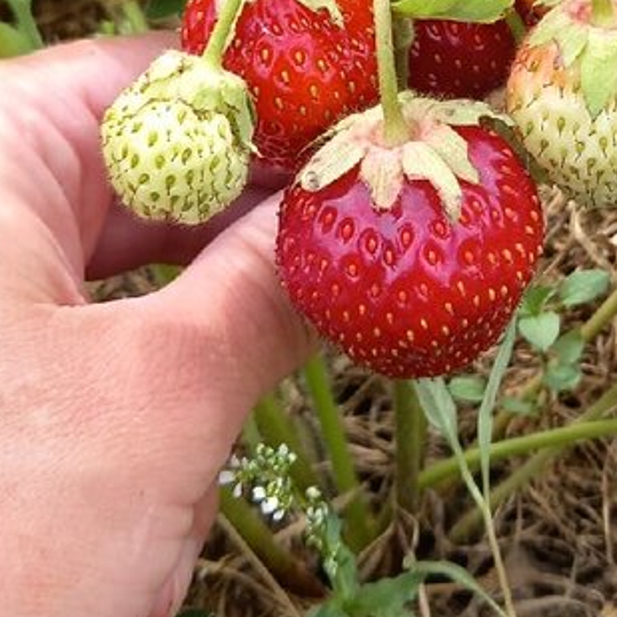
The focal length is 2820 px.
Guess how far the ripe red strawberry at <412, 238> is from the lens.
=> Around 13.4 inches
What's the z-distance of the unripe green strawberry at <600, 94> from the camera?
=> Around 13.2 inches
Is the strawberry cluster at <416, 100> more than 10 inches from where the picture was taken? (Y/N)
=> Y
